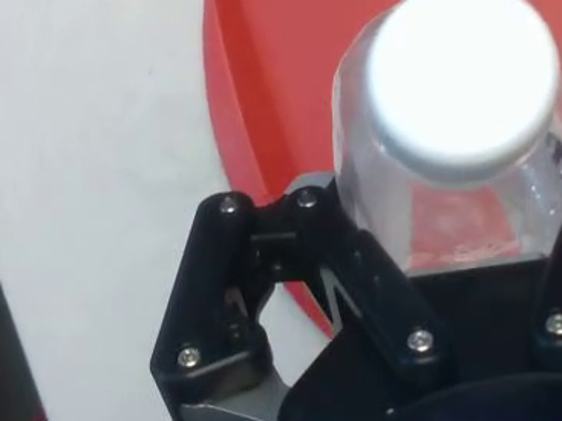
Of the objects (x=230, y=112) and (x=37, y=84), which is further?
(x=37, y=84)

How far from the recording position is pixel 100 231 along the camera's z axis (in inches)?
25.68

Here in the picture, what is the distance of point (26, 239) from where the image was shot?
67.2cm

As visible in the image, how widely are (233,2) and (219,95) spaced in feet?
0.199

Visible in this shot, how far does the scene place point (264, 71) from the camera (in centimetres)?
59.7

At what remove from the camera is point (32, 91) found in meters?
0.658

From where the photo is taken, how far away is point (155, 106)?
62.9 cm

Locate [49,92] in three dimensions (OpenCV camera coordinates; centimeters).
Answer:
(-15.7, -8.0, 65.4)

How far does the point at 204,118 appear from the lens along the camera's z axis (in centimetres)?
61.9

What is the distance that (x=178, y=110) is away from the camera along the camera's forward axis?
62.5cm

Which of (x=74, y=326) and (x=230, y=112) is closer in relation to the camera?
(x=230, y=112)

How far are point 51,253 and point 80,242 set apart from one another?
0.081 feet

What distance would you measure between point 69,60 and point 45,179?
0.084 metres

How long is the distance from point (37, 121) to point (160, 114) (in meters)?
0.092

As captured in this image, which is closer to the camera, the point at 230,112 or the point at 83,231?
the point at 230,112

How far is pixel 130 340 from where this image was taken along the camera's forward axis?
0.653m

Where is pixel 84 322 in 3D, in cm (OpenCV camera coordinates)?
(-13.8, 7.9, 66.3)

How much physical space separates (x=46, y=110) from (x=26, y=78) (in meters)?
0.026

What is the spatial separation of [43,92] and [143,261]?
5.26 inches

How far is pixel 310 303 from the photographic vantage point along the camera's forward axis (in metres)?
0.578

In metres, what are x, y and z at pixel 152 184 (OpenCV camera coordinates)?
(-0.086, -0.017, 0.636)
